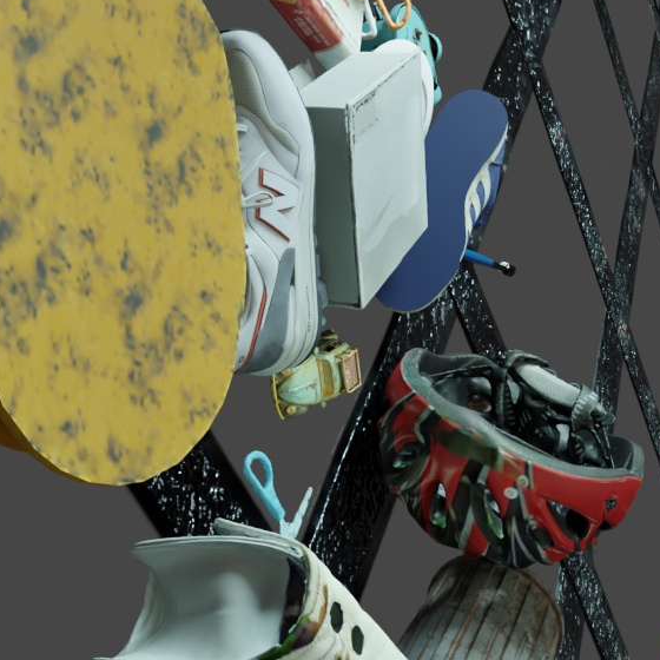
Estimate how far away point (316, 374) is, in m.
0.80
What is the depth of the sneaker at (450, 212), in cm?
103.2
